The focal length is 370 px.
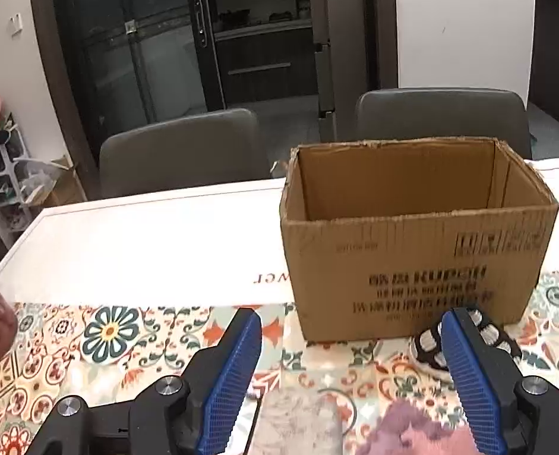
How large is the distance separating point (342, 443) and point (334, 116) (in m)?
1.545

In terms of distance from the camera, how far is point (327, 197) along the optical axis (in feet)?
1.355

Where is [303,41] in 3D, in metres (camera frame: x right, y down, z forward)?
(0.158, -1.635, 2.933)

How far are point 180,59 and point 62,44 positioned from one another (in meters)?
0.645

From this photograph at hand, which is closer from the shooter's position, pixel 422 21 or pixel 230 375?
pixel 230 375

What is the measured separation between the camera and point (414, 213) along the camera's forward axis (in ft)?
1.344

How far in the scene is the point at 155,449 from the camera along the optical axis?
2.47 inches

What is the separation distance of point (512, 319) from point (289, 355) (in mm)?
232

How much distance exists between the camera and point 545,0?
83.22 inches

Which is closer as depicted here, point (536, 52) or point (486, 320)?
point (486, 320)

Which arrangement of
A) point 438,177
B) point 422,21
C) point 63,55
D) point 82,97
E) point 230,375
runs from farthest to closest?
1. point 82,97
2. point 63,55
3. point 422,21
4. point 438,177
5. point 230,375

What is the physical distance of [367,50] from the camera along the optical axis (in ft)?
4.565

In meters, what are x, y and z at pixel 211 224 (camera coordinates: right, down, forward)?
(-0.108, -0.004, 0.575)

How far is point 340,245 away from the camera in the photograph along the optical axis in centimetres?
27.5

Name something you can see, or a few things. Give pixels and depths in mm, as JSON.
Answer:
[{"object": "open cardboard box", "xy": [414, 245], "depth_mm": 265}]

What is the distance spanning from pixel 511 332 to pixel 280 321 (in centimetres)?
24.9

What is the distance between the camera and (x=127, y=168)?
0.713 m

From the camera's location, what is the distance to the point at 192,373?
0.090 meters
